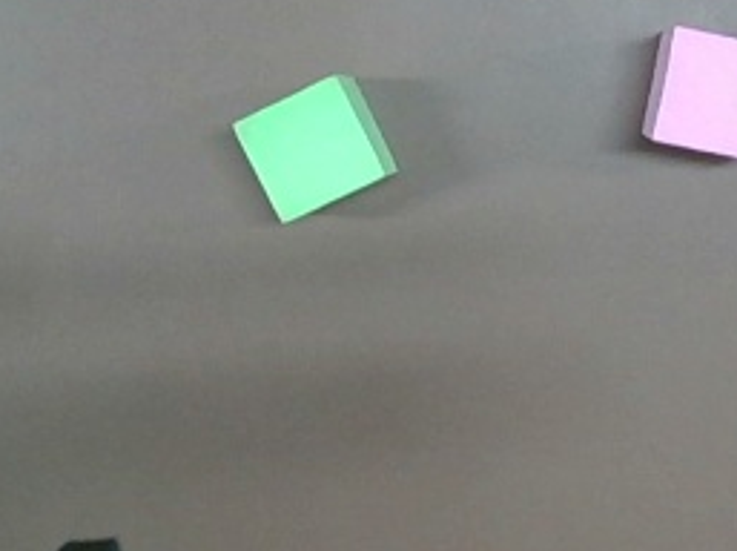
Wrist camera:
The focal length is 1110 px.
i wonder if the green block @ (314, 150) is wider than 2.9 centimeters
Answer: yes
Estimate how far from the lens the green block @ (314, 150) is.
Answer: 578 millimeters
